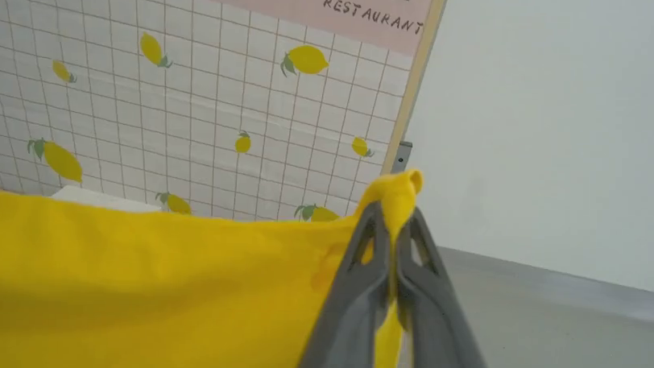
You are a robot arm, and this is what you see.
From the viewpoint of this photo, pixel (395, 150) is 79.1 centimeters away.
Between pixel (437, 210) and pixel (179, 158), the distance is 65.1 centimeters.
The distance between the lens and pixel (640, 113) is 84.5 centimeters.
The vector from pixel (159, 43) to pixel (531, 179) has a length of 89.8 centimeters.
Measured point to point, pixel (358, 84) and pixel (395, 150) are 15.3 centimeters apart.
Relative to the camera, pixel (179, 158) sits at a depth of 88.7 centimeters.
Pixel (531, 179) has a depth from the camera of 97.4 centimeters.
